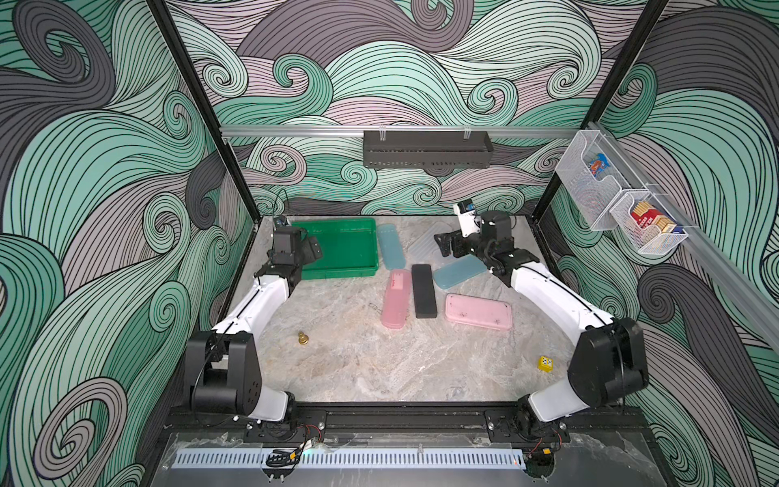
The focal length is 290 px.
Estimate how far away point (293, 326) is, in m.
0.93
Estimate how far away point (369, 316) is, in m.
0.95
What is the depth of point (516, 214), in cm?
126.5
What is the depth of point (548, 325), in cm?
92.7
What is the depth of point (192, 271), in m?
0.87
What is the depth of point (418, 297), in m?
0.99
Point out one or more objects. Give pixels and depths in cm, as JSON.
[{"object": "blue red item in bin", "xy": [595, 165], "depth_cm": 85.7}]
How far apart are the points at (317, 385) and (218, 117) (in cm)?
88.1
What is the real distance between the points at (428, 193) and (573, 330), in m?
0.81
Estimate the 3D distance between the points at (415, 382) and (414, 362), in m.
0.05
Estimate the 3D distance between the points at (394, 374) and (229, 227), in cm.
77.1
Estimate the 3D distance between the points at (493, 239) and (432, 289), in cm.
38.6
